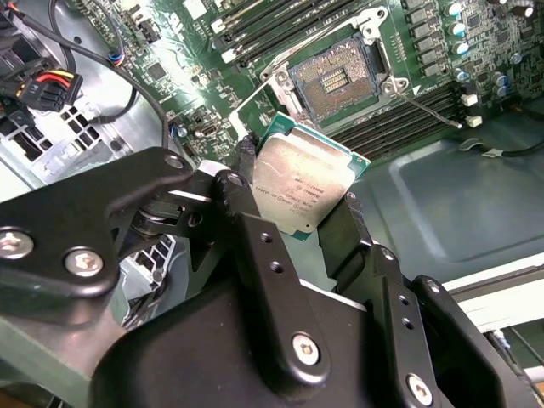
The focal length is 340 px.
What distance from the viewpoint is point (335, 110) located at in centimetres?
27.9

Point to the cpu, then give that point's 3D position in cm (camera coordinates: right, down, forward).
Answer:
[310, 183], at (1.7, -0.8, 14.7)

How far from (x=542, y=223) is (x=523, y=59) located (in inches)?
5.50

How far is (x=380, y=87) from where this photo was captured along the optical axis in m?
0.267

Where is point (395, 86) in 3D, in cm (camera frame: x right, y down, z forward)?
(9.9, -9.2, 26.6)

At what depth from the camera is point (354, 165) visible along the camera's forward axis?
0.148m

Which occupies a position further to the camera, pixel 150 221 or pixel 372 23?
pixel 372 23

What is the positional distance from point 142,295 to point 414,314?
26.8cm

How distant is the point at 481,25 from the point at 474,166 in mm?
102

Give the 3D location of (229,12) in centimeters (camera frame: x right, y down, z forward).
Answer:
(-3.0, -13.7, 24.1)

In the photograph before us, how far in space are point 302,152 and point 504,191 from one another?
0.172 m

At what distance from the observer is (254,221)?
93 mm

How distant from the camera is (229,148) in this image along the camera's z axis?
30.4 cm

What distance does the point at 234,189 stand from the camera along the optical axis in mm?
110

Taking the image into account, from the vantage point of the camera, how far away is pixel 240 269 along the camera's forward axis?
0.269 ft

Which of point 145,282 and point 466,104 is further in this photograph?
point 145,282

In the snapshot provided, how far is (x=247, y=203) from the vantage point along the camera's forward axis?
105 millimetres

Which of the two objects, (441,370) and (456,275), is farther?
(456,275)
